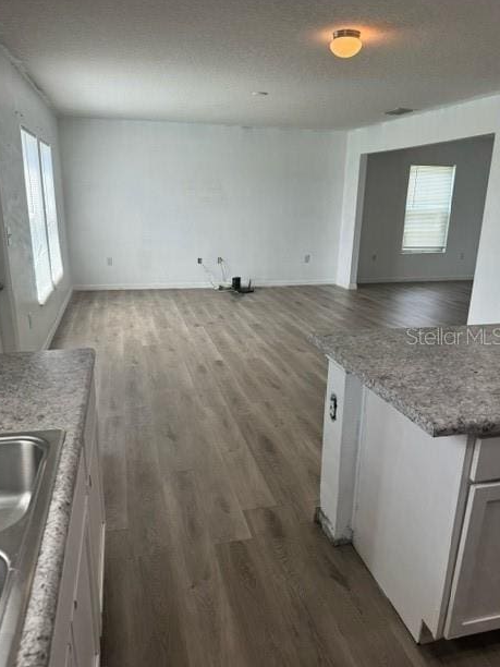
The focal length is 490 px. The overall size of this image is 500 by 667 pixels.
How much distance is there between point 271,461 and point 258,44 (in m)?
2.76

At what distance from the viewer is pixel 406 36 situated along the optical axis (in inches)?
122

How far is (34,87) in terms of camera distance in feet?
15.7

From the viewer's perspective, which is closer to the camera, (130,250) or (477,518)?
(477,518)

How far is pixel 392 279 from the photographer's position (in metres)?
8.69

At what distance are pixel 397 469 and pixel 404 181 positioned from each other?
7.48m

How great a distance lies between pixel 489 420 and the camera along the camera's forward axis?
4.27ft

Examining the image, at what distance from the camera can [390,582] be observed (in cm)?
179

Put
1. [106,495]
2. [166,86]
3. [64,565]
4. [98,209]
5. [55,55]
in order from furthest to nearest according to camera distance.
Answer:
[98,209] > [166,86] > [55,55] > [106,495] > [64,565]

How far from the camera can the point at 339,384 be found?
1.93m

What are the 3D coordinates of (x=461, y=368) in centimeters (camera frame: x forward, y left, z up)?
(170, -74, -12)

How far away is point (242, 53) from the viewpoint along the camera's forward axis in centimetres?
355

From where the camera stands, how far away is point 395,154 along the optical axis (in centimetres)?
805

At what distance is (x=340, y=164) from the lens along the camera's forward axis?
782 centimetres

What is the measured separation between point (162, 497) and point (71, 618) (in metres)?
1.47

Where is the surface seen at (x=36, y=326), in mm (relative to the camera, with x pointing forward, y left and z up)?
(4138, 1826, 60)

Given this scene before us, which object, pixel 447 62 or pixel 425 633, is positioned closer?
pixel 425 633

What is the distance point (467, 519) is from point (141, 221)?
6645 mm

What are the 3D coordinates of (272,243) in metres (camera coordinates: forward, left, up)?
(7.89, -0.37, 1.46)

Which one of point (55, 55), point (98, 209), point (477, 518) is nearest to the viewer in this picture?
point (477, 518)

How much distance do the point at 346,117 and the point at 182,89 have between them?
2420 millimetres

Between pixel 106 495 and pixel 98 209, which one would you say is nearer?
pixel 106 495

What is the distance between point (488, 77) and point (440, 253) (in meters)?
4.85
